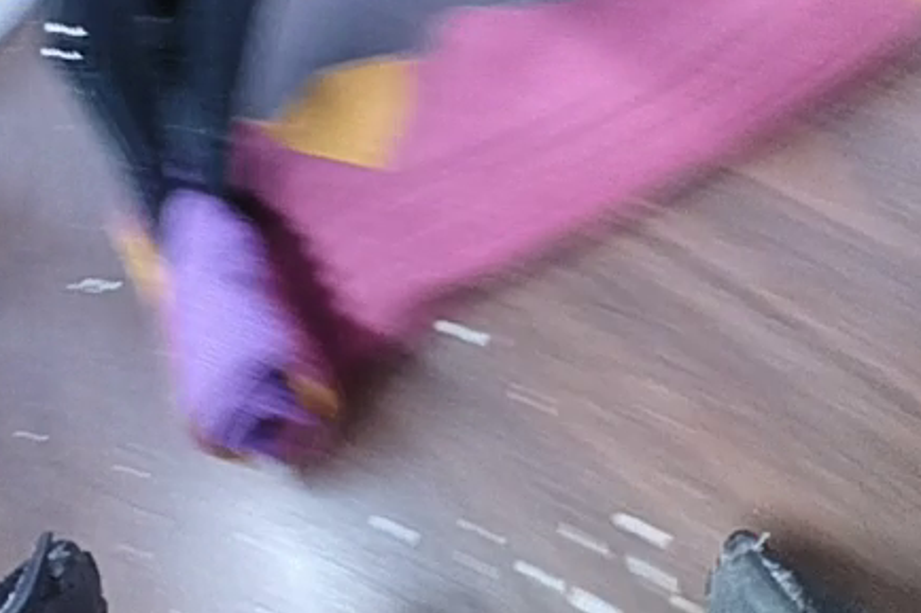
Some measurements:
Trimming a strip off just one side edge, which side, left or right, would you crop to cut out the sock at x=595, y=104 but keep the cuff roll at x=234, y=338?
right
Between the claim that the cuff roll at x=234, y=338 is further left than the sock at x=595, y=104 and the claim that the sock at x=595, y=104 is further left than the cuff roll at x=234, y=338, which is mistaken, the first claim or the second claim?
the second claim
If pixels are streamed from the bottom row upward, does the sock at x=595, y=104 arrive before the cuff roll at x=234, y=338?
no
